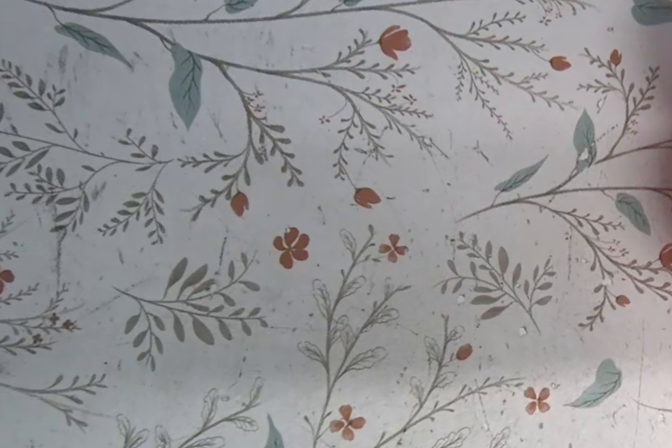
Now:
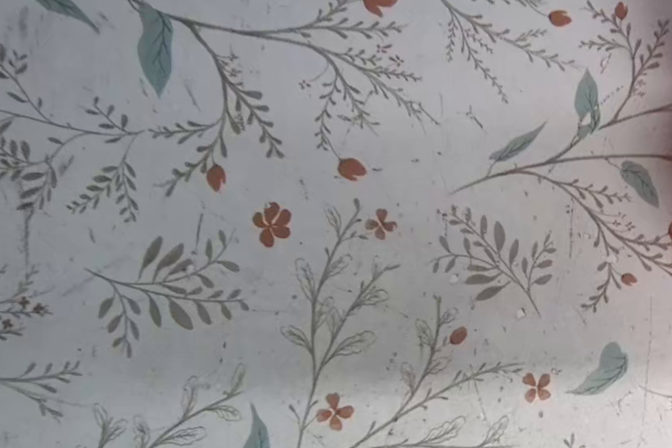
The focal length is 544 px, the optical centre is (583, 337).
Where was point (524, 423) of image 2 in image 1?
[525, 434]
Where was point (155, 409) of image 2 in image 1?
[176, 420]
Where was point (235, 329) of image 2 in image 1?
[254, 345]
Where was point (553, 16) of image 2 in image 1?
[553, 61]
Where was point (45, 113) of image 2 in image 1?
[80, 142]
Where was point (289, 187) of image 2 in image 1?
[308, 213]
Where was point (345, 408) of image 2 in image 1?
[357, 419]
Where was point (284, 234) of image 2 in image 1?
[303, 256]
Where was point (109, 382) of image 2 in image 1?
[133, 394]
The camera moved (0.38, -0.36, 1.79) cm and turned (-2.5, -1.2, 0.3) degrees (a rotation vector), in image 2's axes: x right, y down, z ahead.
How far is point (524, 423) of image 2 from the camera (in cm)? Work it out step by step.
Same point in image 1: (525, 434)
Lens distortion: small
Corrected for the turn = (525, 434) rotated by (2.5, 1.2, -0.3) degrees = (537, 410)
Shift in x = 537 − 524 = 13 px
Pixels from centre = 537 − 583 = -46 px
Depth = (focal length × move right − pixels from centre × move ahead) / shift = (544 × 0.38 − (-46) × 1.79) / 13 = (206.72 − (-82.34)) / 13 = 289.06 / 13 = 22.2 cm
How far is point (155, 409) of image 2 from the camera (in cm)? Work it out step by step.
Same point in image 1: (176, 420)
Lens distortion: small
Corrected for the turn = (176, 420) rotated by (2.5, 1.2, -0.3) degrees = (196, 397)
Shift in x = 196 − 155 = 41 px
Pixels from centre = 196 − 583 = -387 px
Depth = (focal length × move right − pixels from centre × move ahead) / shift = (544 × 0.38 − (-387) × 1.79) / 41 = (206.72 − (-692.73)) / 41 = 899.45 / 41 = 21.9 cm
